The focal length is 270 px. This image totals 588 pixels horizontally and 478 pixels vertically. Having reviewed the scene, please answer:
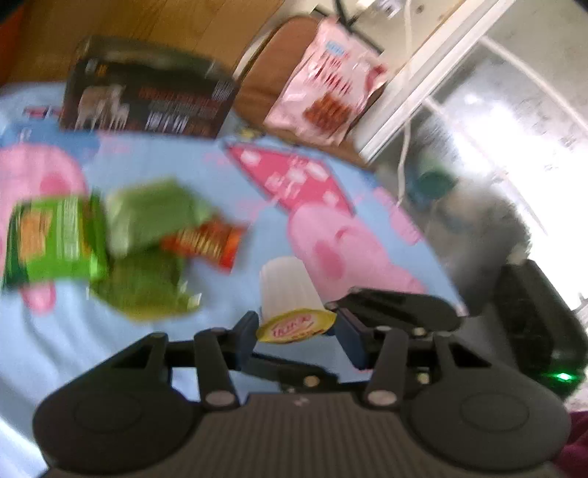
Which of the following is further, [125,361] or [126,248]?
[126,248]

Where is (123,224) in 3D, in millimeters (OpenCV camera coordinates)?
(-113, -18, 147)

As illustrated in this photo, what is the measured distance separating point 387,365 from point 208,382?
2.04 inches

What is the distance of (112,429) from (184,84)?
0.29 meters

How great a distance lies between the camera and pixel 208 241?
19.3 cm

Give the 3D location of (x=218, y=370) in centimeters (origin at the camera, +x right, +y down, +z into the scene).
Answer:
(-2.4, 3.4, 7.2)

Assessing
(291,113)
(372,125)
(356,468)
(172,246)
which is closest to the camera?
(356,468)

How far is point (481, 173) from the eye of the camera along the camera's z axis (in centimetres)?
54.0

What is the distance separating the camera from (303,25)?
37.1 cm

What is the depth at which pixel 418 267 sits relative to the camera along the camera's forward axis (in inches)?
16.64

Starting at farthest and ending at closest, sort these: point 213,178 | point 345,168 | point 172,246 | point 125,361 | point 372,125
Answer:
point 372,125 → point 345,168 → point 213,178 → point 172,246 → point 125,361

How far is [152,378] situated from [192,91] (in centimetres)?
28.3

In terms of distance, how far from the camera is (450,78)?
0.54 metres

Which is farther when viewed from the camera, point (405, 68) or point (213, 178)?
point (405, 68)

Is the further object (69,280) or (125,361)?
(69,280)

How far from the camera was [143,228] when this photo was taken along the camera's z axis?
0.513 ft

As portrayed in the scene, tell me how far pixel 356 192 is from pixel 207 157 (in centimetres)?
27.0

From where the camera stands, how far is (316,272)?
263 mm

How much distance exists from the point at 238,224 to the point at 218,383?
0.19 meters

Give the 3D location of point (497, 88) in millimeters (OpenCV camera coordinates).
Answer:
(496, -414, 459)

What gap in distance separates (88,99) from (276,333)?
27.2 cm

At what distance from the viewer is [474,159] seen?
545mm

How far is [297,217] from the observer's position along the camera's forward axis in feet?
1.00
